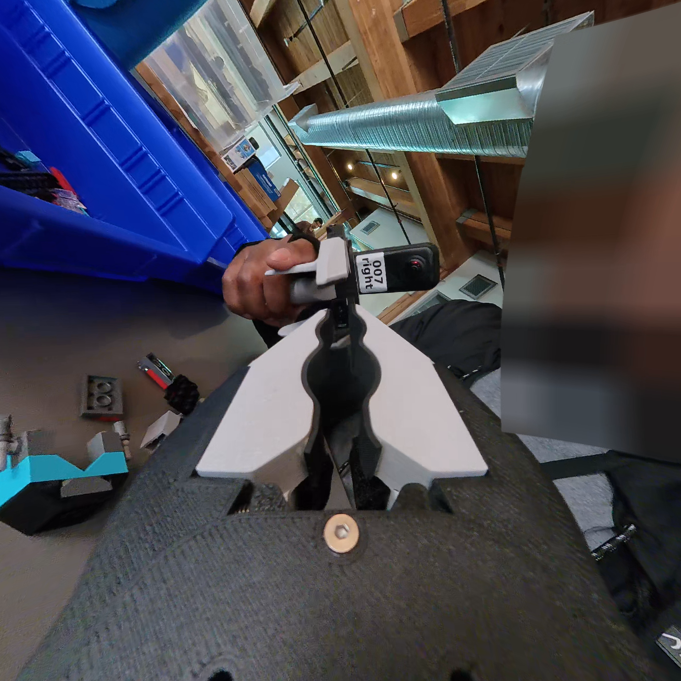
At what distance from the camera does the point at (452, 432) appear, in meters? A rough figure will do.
Around 0.07 meters.
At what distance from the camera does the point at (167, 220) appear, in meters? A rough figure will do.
Around 0.25 meters.
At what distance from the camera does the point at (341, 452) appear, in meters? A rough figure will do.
Around 0.38 meters.
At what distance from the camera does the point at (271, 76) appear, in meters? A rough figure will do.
Around 1.31 meters.
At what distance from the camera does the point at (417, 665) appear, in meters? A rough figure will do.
Around 0.04 meters.
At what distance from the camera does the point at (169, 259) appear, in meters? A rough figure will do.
Around 0.21 meters.
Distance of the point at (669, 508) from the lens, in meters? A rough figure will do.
It's roughly 0.23 meters from the lens.
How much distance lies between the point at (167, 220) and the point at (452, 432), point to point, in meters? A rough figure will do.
My estimate is 0.29 meters.
